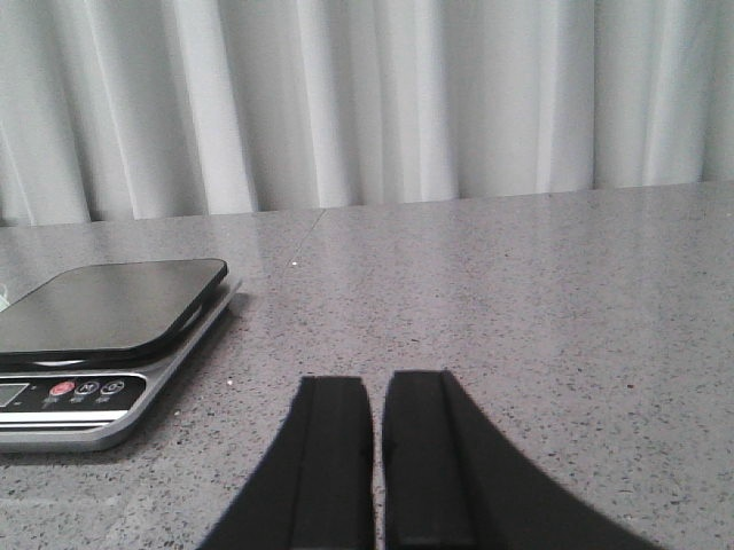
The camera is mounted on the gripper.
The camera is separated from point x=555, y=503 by 0.07 metres.
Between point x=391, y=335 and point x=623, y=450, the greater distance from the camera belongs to point x=391, y=335.
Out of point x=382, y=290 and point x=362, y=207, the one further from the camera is point x=362, y=207.
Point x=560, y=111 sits 0.66 metres from the camera.
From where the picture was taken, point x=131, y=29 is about 0.69 metres away.
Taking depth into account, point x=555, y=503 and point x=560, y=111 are 0.66 metres apart.
